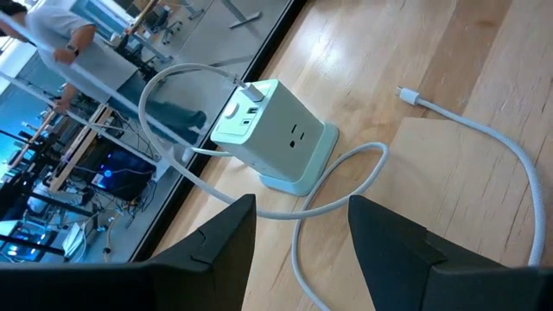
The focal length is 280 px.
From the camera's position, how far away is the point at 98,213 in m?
3.25

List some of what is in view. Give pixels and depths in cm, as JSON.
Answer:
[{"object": "pale green charger cube", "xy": [276, 134], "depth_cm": 23.8}]

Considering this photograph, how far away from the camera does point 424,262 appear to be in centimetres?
6.1

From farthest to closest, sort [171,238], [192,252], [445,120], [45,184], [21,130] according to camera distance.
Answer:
[21,130] > [45,184] > [171,238] > [445,120] > [192,252]

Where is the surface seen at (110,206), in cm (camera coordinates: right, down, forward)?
(-193.0, 56.5, 319.1)

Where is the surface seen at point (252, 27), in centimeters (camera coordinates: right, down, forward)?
(-29.7, -151.4, 323.6)

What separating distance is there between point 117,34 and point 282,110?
14.708 feet

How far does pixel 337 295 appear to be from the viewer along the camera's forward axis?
0.661 feet

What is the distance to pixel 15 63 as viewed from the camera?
297.2 centimetres

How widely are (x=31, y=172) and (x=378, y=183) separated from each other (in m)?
3.45

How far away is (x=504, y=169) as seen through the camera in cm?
17.2

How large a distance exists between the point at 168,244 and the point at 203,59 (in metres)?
3.81

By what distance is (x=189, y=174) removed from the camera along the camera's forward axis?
0.18 meters

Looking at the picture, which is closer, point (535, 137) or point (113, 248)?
point (535, 137)

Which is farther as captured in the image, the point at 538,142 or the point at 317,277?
the point at 317,277

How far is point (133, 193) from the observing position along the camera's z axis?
2.91 metres

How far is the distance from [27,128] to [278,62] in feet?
13.06

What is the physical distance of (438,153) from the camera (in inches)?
8.06
